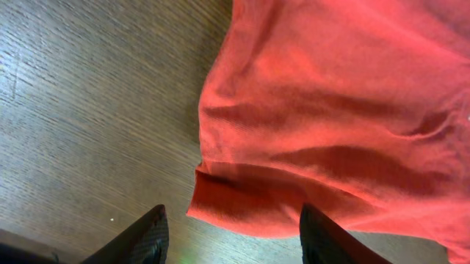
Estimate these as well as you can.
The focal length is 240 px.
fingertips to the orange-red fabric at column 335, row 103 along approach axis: 55 millimetres
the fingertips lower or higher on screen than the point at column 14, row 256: Higher
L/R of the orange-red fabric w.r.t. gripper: Right
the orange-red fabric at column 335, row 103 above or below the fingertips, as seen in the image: Above
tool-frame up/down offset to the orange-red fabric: 29 millimetres up
